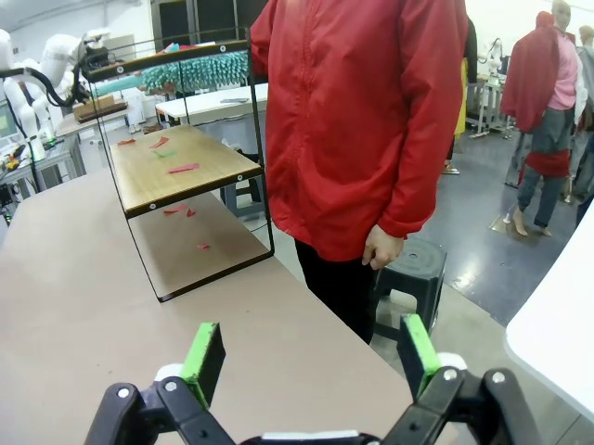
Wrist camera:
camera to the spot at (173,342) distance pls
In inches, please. 16.4 inches
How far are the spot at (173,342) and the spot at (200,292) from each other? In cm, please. 10.1 centimeters
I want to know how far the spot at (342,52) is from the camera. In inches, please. 19.6 inches
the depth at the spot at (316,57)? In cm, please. 54.0 centimeters
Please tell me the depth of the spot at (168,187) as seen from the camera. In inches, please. 17.5 inches
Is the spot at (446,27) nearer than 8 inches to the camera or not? nope
